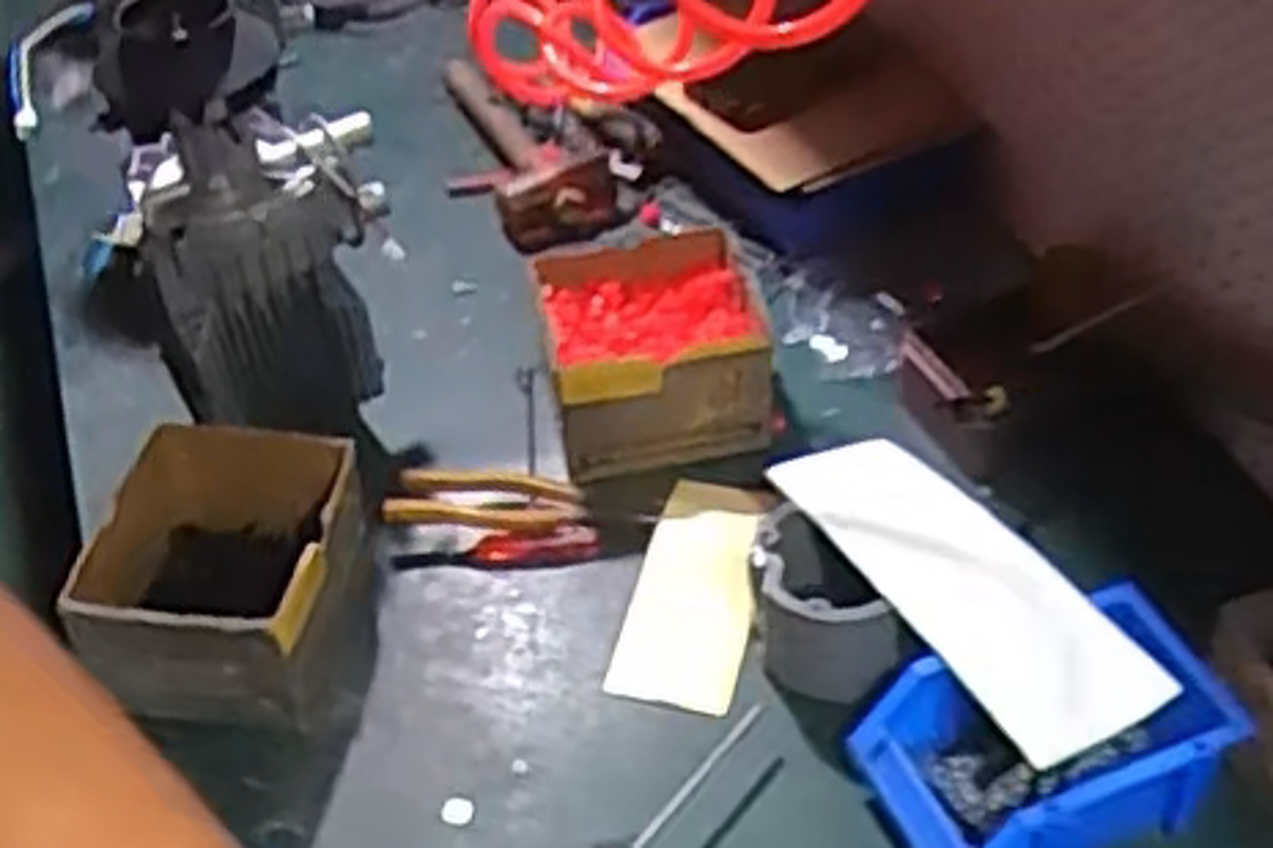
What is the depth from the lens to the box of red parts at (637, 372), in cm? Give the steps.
Edges: (639, 238), (682, 467)
Actual size across the line of sight ≈ 16.7 cm
Size in the image = √((682 - 639)² + (467 - 238)²) = 233 px
Focal length ≈ 1530 px
Distance = focal length · actual size / size in the image = 1530 · 16.7 / 233 = 109.7 cm
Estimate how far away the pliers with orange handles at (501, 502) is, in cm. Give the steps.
Edges: (386, 495), (656, 518)
Actual size across the line of sight ≈ 17.9 cm
Size in the image = √((656 - 386)² + (518 - 495)²) = 271 px
Distance = focal length · actual size / size in the image = 1530 · 17.9 / 271 = 101.1 cm
